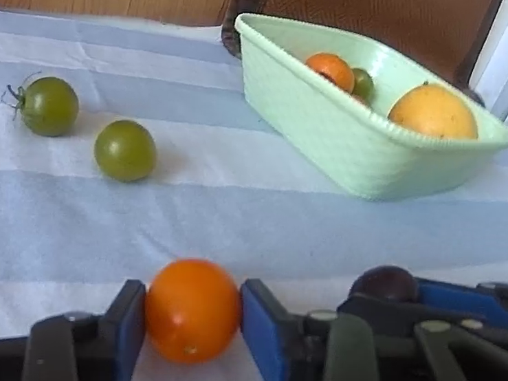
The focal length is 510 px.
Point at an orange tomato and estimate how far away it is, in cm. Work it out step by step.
Location: (193, 303)
Opposite edges: (192, 258), (192, 363)
Size in the image = 363 - 258 = 105 px
True size ≈ 3.1 cm
Distance from the camera = focal length * true size / size in the image = 510 * 3.1 / 105 = 15.1 cm
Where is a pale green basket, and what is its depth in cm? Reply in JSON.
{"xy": [380, 161], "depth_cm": 26.0}
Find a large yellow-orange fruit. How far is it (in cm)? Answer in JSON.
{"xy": [434, 111], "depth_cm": 29.3}
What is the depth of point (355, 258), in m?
0.235
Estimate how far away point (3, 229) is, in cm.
18.3
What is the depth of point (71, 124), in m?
0.243
